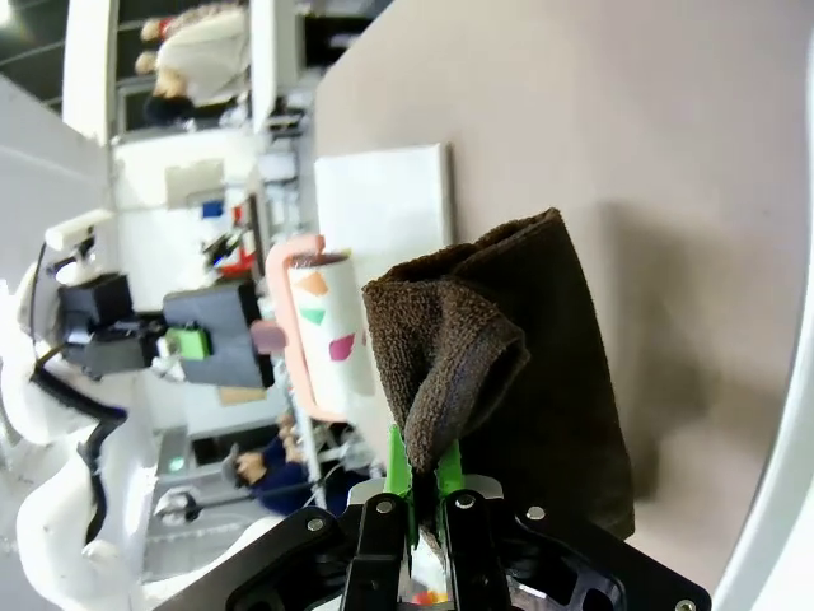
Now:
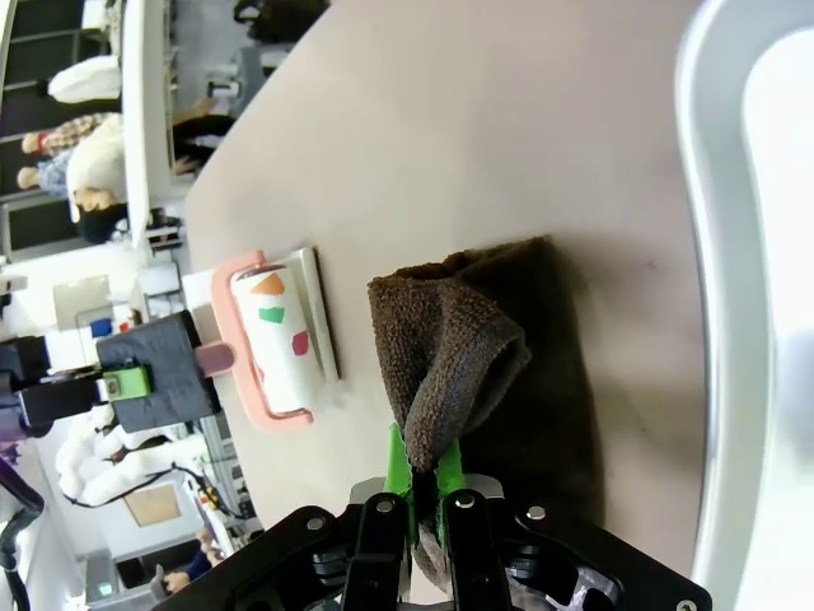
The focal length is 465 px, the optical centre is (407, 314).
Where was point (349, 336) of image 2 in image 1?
[474, 239]
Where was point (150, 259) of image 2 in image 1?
[269, 146]
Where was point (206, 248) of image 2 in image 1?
[335, 140]
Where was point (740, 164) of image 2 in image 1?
out of view
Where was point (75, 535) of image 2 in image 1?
[156, 409]
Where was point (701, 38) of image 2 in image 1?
out of view
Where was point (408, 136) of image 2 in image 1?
[559, 56]
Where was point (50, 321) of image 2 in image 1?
[159, 200]
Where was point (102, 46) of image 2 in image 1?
out of view
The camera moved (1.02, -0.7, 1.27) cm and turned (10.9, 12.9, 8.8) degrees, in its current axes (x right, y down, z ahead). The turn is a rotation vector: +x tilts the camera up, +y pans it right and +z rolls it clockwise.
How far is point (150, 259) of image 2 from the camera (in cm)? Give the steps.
Match in image 1: (269, 146)
Lens distortion: too large to triangulate
Depth ≈ 477.3 cm
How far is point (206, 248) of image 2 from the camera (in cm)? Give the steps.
Match in image 1: (335, 140)
Lens distortion: too large to triangulate
Depth ≈ 62.9 cm
